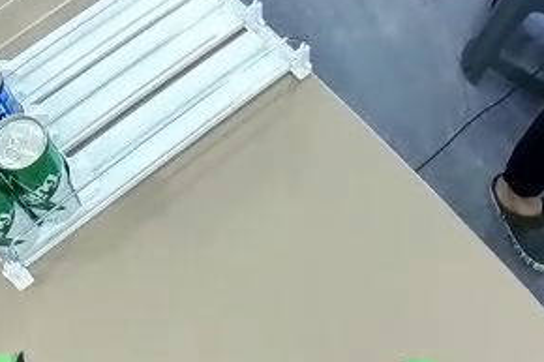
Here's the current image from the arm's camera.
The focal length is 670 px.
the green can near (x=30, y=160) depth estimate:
538 mm
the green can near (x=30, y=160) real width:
51 mm
